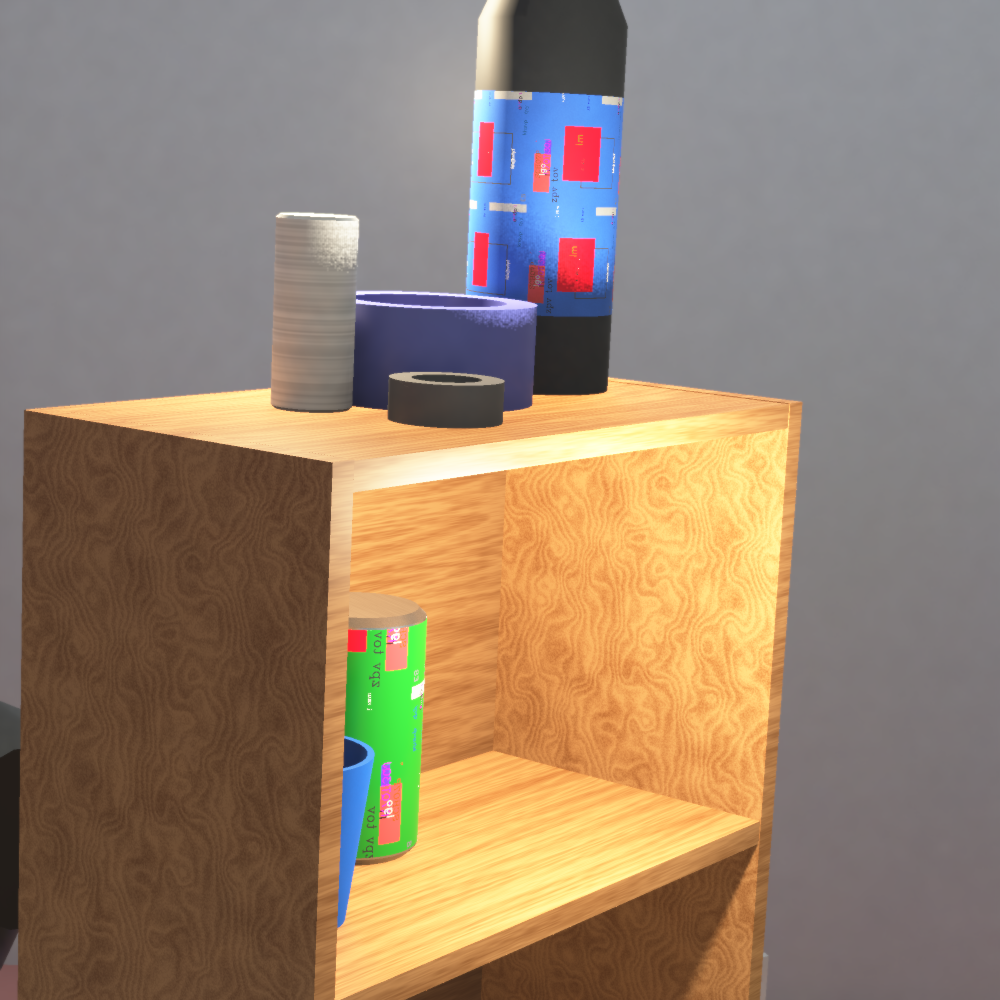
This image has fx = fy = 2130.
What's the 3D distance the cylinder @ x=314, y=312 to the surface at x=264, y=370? Estimated: 3.11 m.
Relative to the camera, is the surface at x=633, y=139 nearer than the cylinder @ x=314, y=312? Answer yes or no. no
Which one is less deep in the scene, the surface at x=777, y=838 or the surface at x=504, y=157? The closer one is the surface at x=504, y=157.
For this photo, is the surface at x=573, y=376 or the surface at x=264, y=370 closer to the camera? That's the surface at x=573, y=376.
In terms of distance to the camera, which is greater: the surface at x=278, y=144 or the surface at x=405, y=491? The surface at x=278, y=144 lies farther out.
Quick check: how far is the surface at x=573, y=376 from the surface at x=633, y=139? roughly 2.95 m
